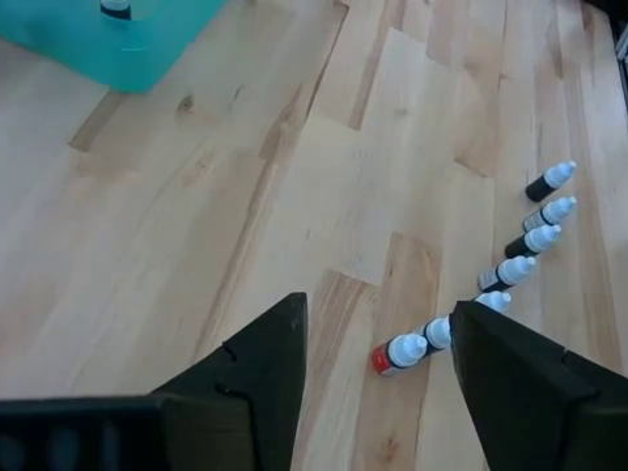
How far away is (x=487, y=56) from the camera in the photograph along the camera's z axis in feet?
1.483

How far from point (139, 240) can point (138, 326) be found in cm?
5.2

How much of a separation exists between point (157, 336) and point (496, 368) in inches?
7.84

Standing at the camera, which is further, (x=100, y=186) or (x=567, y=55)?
(x=567, y=55)

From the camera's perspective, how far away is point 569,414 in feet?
0.190

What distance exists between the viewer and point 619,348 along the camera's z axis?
0.323 m

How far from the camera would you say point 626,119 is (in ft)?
1.585

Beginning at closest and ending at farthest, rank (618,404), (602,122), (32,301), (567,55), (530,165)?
(618,404) → (32,301) → (530,165) → (602,122) → (567,55)

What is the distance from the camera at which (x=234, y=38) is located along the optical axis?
35.3cm

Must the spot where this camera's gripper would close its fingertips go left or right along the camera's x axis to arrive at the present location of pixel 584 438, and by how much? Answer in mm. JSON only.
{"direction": "right", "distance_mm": 19}

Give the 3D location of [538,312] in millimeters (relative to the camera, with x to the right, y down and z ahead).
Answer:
(175, 60, 316)

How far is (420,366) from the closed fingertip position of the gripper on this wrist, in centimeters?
18.0

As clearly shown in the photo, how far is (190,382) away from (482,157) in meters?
0.368

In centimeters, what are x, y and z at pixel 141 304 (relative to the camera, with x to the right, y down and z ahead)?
(-9.5, 3.8, 24.1)

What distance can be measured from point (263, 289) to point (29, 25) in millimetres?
217

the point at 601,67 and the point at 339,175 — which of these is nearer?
the point at 339,175

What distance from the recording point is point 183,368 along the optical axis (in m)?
0.231

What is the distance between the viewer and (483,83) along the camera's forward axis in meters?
0.429

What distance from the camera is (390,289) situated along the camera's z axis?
0.288m

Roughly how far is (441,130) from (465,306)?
312 millimetres

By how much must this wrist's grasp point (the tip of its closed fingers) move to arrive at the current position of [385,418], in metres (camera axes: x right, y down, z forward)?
(0.024, 0.089, 0.140)

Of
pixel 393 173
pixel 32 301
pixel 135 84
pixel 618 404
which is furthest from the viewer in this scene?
pixel 393 173

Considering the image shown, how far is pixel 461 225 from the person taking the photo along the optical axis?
333 millimetres

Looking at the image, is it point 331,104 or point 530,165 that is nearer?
point 331,104

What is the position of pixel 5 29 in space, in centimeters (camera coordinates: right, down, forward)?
(-19.6, -13.1, 28.4)

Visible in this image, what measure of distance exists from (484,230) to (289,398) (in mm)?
294

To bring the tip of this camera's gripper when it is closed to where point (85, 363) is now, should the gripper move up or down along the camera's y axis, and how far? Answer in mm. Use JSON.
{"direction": "down", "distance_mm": 44}
